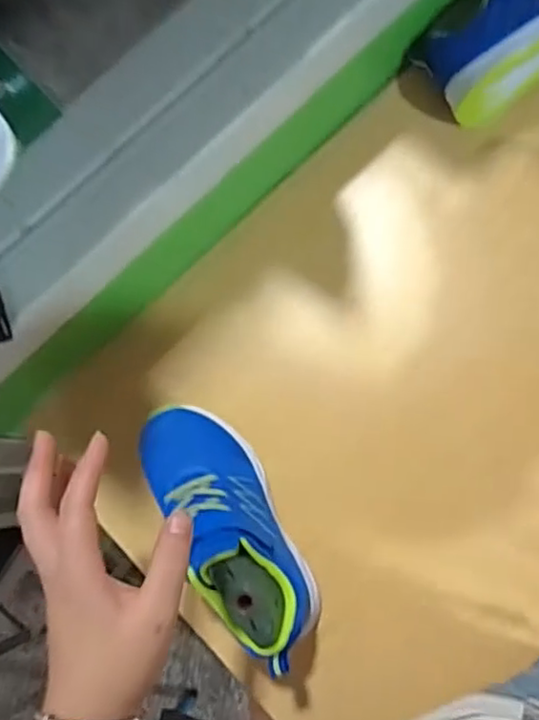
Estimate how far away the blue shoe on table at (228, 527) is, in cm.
51.0
